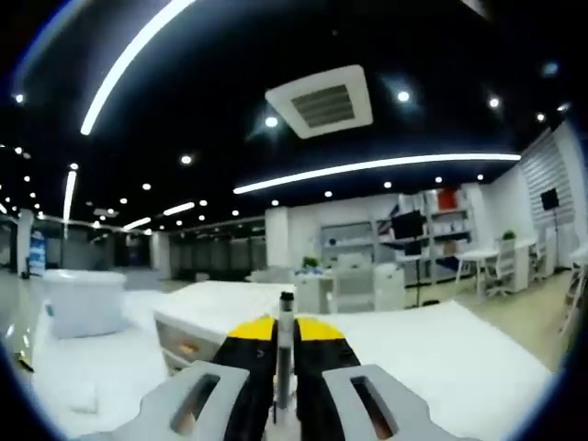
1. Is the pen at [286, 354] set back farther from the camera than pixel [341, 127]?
no
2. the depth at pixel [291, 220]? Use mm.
Estimated at 5739 mm.
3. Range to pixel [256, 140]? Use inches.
Depth: 104.6 in.
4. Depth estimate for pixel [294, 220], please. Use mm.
Estimated at 5712 mm.
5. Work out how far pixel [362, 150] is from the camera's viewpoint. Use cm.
About 299.7 cm.
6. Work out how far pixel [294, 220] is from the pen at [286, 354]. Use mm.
Roughly 5627 mm in a straight line.
